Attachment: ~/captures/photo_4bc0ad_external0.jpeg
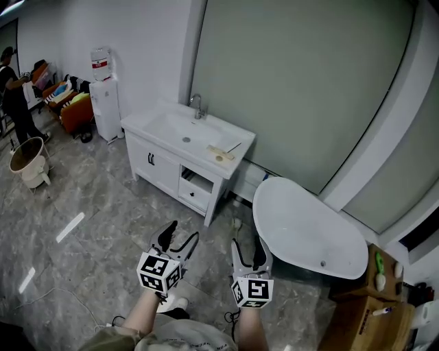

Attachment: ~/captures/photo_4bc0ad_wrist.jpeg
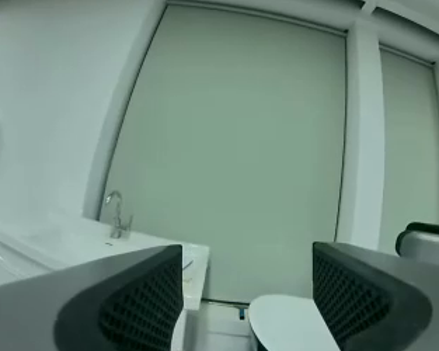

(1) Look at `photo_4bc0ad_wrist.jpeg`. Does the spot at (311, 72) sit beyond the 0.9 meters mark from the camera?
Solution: yep
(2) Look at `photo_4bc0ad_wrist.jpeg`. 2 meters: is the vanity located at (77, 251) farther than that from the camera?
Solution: nope
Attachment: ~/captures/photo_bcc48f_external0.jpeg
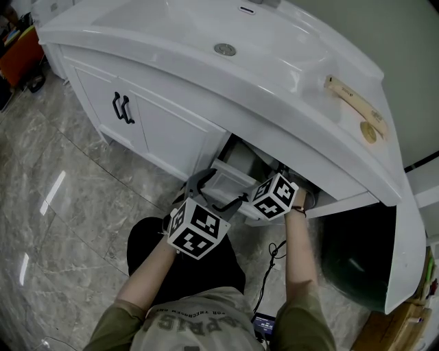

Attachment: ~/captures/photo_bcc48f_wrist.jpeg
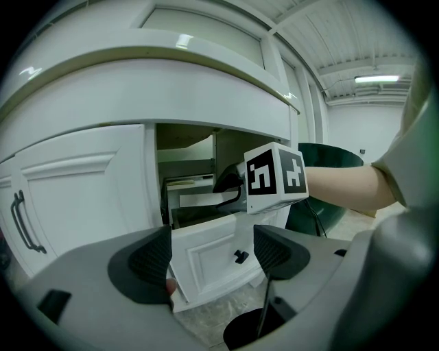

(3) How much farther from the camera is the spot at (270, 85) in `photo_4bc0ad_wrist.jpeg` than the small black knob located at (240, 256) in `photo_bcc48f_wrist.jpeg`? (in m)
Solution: 1.14
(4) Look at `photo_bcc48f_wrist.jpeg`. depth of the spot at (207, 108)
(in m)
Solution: 0.12
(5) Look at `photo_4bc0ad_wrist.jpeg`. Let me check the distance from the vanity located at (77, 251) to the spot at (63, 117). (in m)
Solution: 0.82
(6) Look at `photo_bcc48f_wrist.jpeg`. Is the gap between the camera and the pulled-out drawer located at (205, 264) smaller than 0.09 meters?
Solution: nope
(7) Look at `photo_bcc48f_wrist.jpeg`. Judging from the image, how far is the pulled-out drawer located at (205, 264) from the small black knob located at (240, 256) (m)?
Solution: 0.07
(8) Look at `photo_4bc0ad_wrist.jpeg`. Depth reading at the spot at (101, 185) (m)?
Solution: 1.31
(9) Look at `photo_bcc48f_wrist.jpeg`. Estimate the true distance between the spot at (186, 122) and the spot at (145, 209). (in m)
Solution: 0.12
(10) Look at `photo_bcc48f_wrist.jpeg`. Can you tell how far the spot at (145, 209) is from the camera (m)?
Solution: 0.11
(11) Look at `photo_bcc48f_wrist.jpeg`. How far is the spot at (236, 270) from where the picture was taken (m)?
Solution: 0.20
